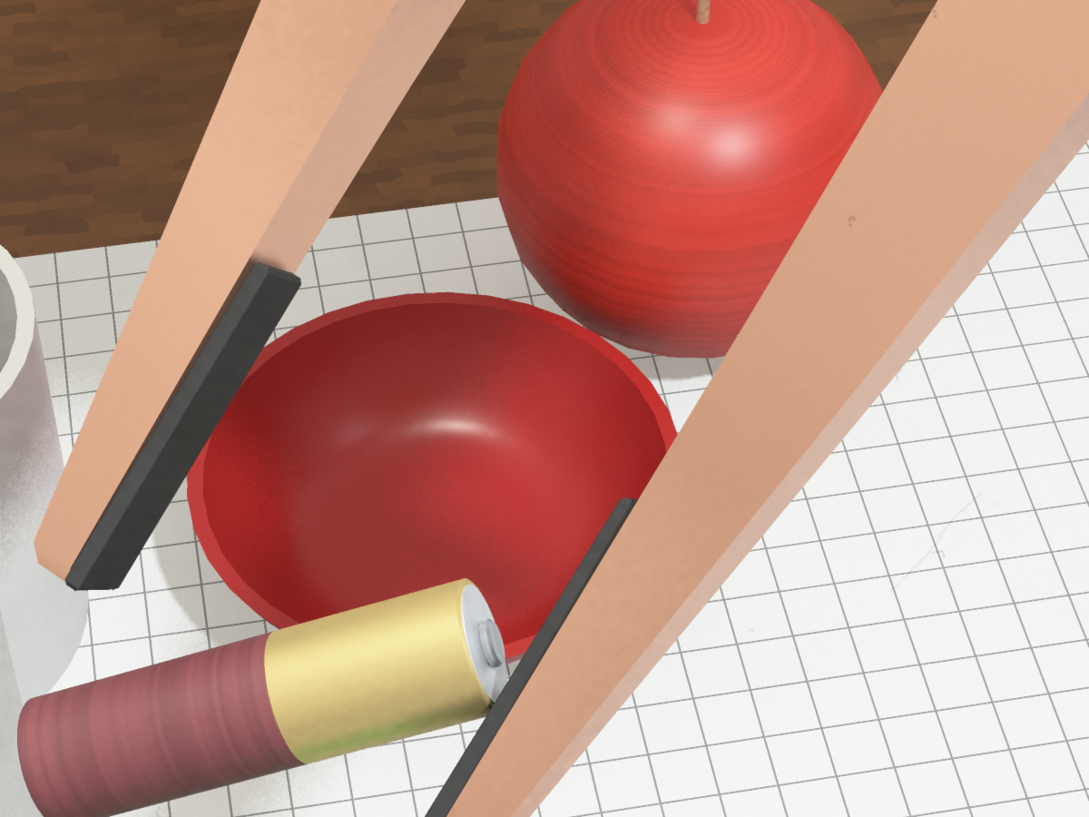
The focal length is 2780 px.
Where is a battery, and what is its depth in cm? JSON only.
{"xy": [263, 703], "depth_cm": 28.3}
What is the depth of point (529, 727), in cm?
27.7
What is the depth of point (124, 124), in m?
1.858
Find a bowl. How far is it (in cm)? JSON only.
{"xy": [424, 458], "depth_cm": 55.4}
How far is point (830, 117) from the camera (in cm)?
53.4
